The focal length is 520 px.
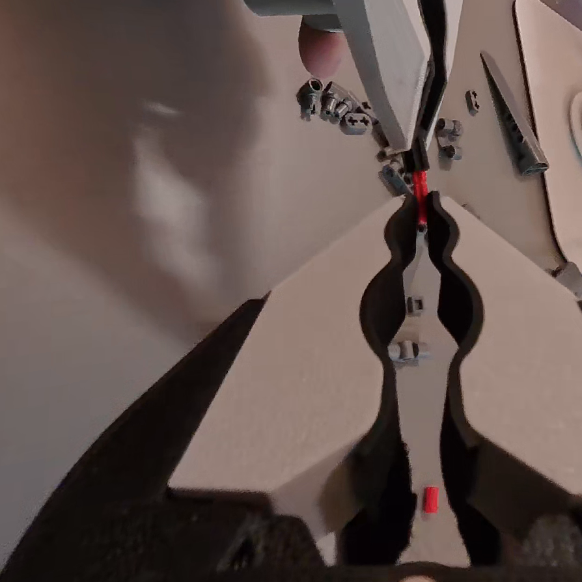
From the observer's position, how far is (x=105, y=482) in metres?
0.074

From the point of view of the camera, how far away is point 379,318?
0.323 ft

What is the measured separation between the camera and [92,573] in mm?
65

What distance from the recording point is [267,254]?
8.26 inches

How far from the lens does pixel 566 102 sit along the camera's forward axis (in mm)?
350

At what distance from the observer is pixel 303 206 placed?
22.2 cm

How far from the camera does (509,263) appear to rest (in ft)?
0.315

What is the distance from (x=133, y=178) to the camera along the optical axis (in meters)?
0.192

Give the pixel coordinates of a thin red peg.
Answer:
[420, 190]

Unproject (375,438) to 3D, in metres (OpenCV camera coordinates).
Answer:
(0.012, 0.019, 0.071)

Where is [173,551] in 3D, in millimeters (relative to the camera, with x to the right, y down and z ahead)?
(-11, 28, 65)
